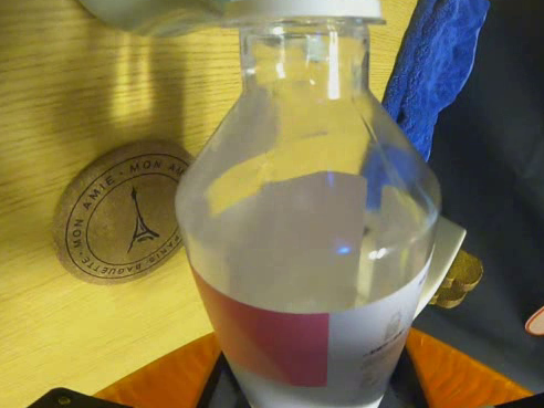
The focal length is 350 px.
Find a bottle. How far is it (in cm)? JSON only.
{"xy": [306, 189], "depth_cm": 6.7}
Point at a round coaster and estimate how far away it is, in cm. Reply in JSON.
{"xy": [115, 217], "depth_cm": 17.7}
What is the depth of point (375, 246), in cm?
6.7
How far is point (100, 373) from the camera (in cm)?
25.2
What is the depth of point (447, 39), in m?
0.36
